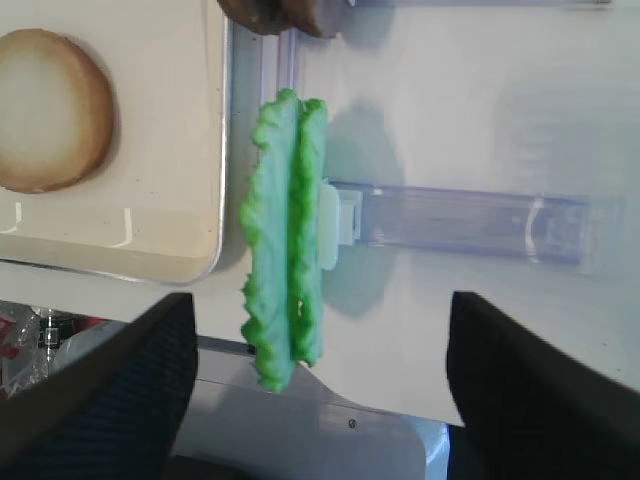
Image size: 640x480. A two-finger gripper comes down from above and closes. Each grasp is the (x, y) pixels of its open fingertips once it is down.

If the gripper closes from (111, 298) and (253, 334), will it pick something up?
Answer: No

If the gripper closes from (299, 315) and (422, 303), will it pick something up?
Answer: No

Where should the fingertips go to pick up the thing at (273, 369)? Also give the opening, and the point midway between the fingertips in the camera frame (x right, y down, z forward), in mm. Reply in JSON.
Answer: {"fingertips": [[214, 231], [371, 242]], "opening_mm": 60, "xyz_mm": [-12, 4, 179]}

